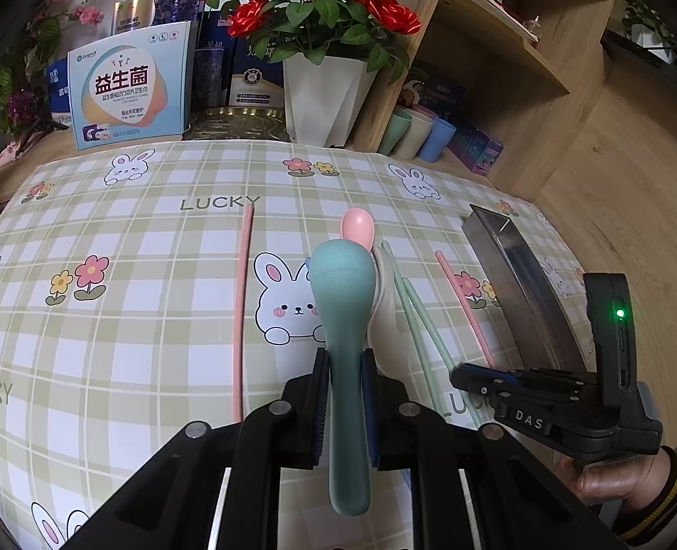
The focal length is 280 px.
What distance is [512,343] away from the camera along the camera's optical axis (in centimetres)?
26.7

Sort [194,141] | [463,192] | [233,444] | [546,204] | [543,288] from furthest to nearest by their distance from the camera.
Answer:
[546,204] → [463,192] → [194,141] → [543,288] → [233,444]

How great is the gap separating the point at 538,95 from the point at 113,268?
0.893 m

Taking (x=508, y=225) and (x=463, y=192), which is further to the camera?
(x=463, y=192)

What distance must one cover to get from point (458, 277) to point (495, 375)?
0.497ft

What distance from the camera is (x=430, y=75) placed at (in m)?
0.528

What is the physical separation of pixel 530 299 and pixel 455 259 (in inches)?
5.49

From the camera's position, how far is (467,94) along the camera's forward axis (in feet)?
2.257

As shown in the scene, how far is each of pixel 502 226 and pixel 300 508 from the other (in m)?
0.459

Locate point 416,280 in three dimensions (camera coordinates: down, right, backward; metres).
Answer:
(0.005, 0.083, -0.288)

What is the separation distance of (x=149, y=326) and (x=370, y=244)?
0.730 ft

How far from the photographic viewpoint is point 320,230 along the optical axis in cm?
29.6

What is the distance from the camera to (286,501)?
5.10 inches

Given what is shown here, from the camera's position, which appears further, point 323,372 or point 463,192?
point 463,192

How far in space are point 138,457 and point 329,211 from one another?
1.014 ft

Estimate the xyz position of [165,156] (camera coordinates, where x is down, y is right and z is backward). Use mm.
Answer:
(-179, -257, -325)

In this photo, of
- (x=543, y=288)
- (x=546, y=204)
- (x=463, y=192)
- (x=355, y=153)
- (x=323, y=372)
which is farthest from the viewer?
(x=546, y=204)

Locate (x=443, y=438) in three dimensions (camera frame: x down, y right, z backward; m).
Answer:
(0.045, 0.029, -0.062)

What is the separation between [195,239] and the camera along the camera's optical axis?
0.802 ft

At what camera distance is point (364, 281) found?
13.6 centimetres

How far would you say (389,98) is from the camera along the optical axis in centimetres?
39.0

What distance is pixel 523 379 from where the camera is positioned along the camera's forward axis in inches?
7.03

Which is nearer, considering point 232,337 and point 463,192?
point 232,337
